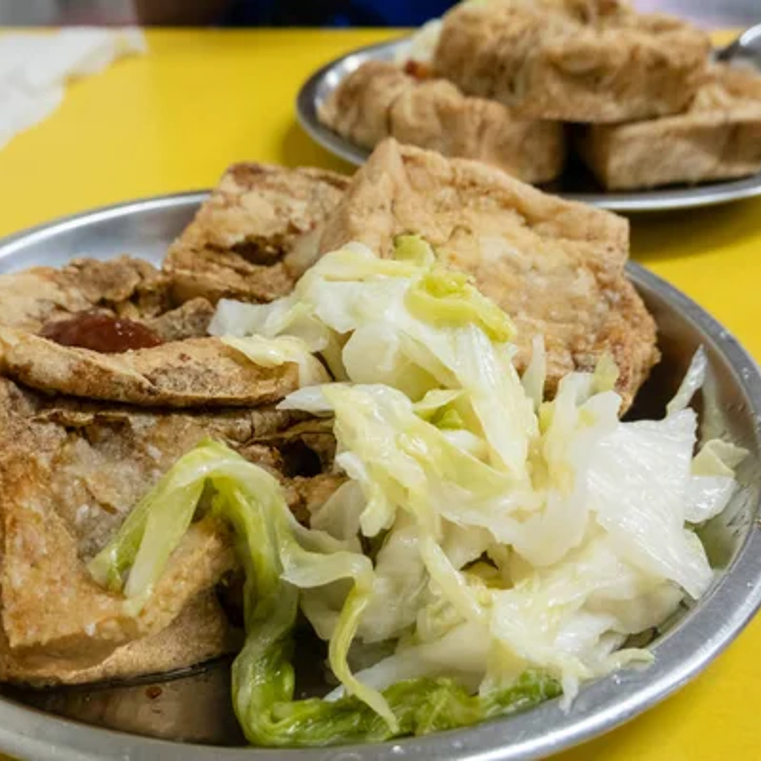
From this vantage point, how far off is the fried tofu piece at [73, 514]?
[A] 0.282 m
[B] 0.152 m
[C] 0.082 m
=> A
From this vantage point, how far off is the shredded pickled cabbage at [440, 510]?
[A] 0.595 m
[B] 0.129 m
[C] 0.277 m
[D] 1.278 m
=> C
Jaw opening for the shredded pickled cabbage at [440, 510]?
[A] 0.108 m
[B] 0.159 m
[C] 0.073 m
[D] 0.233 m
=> A
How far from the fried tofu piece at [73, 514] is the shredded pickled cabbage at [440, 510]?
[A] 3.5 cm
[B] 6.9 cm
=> B
